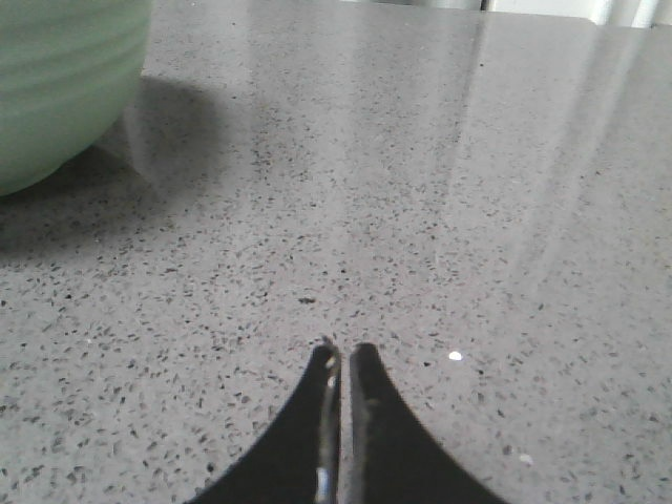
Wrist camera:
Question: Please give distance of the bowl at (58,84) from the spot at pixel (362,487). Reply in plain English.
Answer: Measured in 3D, the distance from the bowl at (58,84) to the spot at pixel (362,487) is 178 mm.

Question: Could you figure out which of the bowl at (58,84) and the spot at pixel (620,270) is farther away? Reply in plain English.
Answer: Comparing the bowl at (58,84) with the spot at pixel (620,270), the object at greater depth is the spot at pixel (620,270).

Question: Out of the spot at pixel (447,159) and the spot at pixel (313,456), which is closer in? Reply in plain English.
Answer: Comparing the spot at pixel (447,159) with the spot at pixel (313,456), the nearer to the camera is the spot at pixel (313,456).

